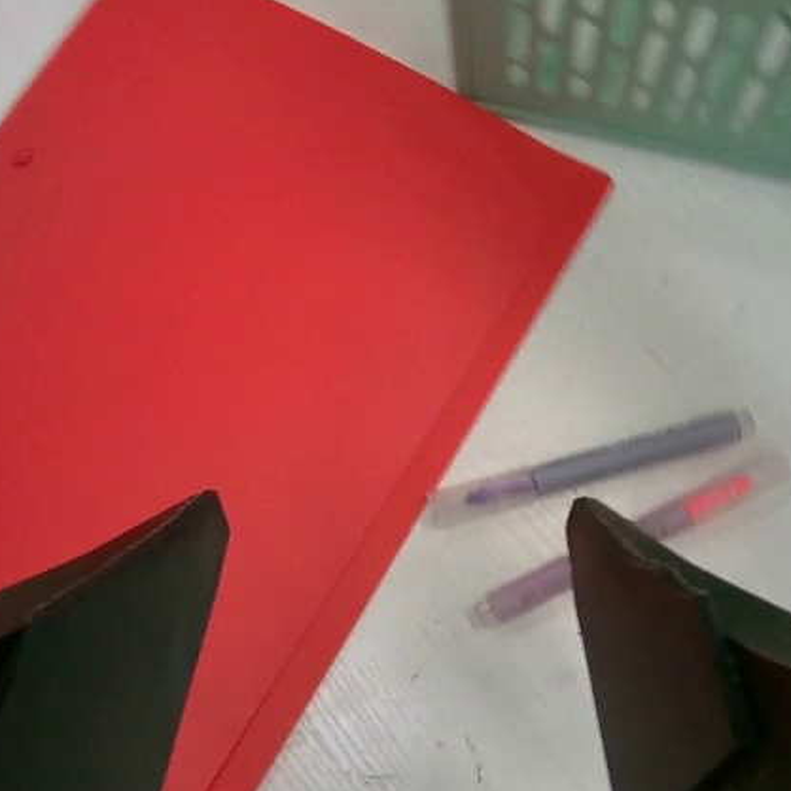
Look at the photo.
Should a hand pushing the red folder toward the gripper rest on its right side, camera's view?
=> No.
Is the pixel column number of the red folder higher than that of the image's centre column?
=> No.
